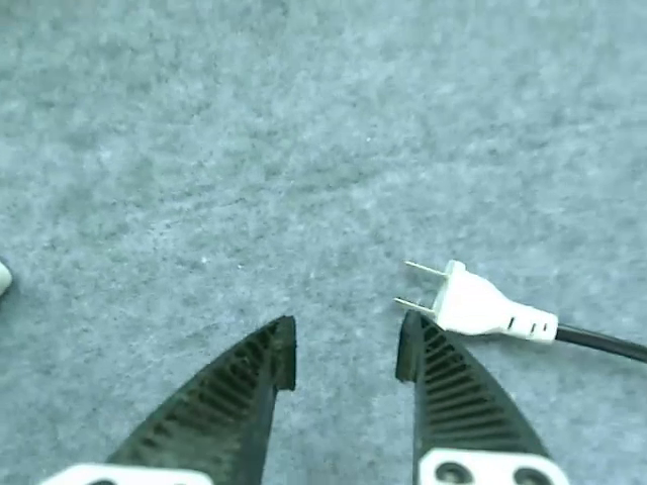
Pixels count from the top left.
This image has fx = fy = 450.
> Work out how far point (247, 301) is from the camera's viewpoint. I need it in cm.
15.6
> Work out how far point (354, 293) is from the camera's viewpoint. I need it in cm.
15.7
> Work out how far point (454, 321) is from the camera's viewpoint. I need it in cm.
14.5
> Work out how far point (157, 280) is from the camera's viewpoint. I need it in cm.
15.6
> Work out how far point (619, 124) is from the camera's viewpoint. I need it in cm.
15.8
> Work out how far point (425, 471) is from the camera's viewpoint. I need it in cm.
7.5
